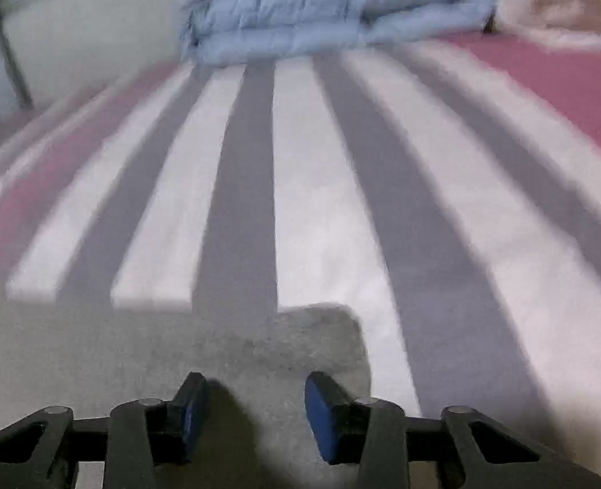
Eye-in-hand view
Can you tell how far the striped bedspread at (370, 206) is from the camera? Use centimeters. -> 24.2
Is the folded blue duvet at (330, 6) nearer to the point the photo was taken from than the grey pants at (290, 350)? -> nope
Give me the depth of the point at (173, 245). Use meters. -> 0.246
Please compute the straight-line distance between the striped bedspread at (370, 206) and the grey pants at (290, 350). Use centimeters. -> 10.9
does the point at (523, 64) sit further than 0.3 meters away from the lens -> yep
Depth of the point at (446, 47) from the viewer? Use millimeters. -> 557
